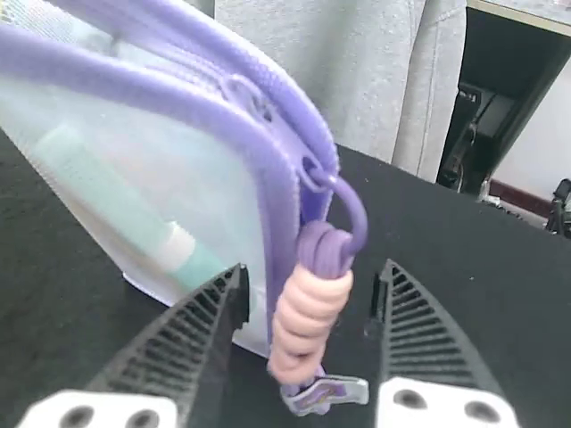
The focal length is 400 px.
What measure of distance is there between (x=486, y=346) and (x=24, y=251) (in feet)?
1.074

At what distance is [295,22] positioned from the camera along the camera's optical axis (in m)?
0.535

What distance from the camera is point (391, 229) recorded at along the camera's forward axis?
35.4cm

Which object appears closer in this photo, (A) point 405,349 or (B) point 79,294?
(A) point 405,349

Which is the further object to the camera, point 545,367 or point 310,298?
point 545,367

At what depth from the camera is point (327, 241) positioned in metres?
0.113

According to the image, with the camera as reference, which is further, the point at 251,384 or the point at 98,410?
the point at 251,384

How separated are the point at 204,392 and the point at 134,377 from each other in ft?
0.052

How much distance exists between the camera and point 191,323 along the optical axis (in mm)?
103

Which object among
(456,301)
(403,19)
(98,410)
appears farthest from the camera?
(403,19)

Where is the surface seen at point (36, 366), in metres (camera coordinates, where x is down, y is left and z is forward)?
(0.087, 0.146, 0.229)

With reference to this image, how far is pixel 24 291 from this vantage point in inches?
10.22

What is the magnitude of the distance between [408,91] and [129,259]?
44.2 centimetres

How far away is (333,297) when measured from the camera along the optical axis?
0.382ft

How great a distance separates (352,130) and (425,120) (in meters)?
0.098

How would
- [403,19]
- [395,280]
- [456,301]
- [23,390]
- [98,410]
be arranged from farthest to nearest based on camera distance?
[403,19], [456,301], [23,390], [395,280], [98,410]

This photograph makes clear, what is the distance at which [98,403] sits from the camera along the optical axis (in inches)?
3.00

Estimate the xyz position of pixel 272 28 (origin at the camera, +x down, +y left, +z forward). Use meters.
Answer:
(-0.252, 0.026, 0.545)

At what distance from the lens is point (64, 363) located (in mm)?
234

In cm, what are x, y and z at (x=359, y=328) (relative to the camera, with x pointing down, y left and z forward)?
(8.0, -4.7, 28.0)

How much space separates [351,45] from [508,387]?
1.421ft

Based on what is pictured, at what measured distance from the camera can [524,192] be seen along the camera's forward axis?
5.332 feet
